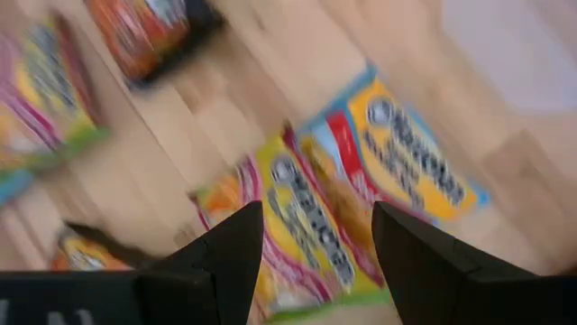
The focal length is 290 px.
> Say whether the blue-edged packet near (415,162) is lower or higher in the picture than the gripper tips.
Higher.
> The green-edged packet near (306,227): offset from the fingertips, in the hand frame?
Left: 0.1 cm, down: 5.3 cm, forward: 7.4 cm.
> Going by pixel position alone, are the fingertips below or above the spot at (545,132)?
Below.
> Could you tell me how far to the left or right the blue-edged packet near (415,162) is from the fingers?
Right: 7.9 cm.
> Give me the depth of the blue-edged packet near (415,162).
Around 21.3 cm.
